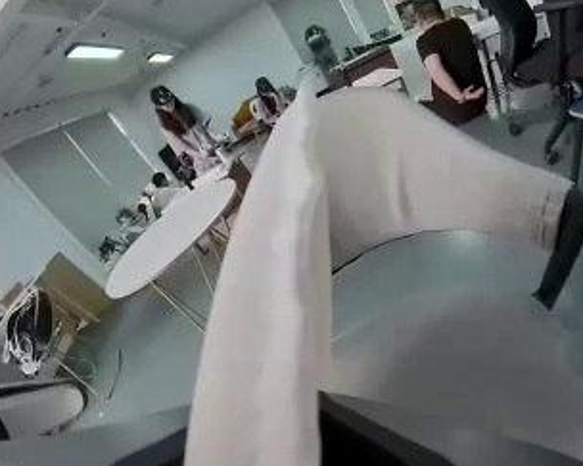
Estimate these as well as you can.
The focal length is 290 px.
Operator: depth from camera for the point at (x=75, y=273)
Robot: 3.05 metres
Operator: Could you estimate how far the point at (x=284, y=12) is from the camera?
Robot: 5.04 metres
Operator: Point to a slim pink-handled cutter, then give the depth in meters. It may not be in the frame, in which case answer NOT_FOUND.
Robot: NOT_FOUND
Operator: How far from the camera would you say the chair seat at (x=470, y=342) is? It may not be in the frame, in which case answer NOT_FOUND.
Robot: 0.38 metres
